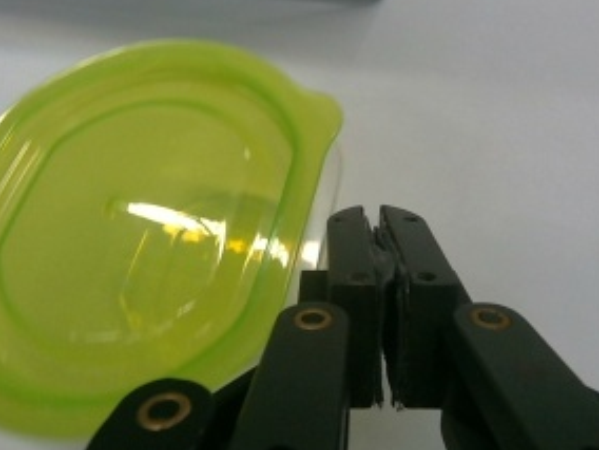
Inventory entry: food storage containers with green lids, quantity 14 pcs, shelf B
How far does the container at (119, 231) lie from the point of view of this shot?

185 millimetres.

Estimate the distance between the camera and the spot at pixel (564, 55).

171 millimetres.

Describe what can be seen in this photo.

A robot gripper with black jaws reaches in from the bottom of the view, with its jaws close together. Beside it, on a plain pale surface, is a clear container with a translucent yellow-green lid that reflects bright light. Part of a dark object shows at the top edge.

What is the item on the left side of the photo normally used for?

Storing food

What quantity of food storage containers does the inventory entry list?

14 pcs

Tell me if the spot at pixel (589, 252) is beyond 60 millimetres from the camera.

Yes.

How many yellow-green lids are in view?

One

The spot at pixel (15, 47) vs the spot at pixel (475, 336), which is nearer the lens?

The spot at pixel (475, 336).

